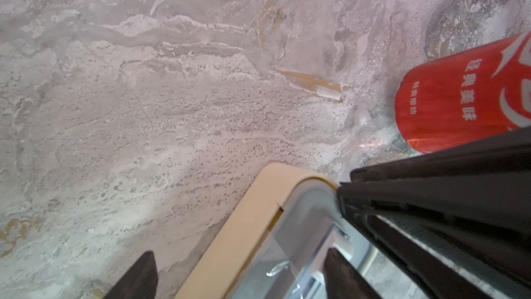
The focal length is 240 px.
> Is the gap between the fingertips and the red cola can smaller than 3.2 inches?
No.
